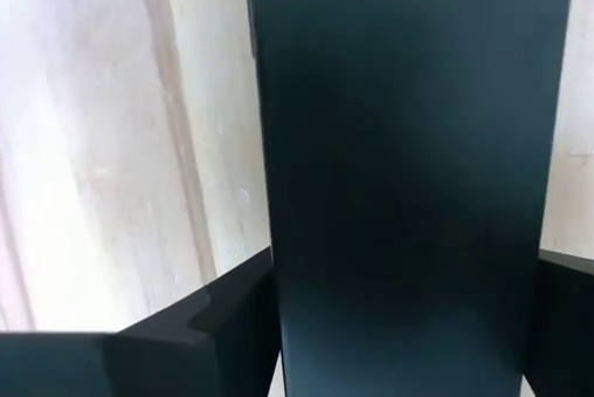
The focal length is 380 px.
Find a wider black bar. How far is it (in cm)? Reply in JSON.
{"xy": [409, 61], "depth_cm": 6.1}
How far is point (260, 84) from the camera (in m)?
0.063
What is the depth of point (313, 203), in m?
0.068
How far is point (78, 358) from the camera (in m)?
0.035
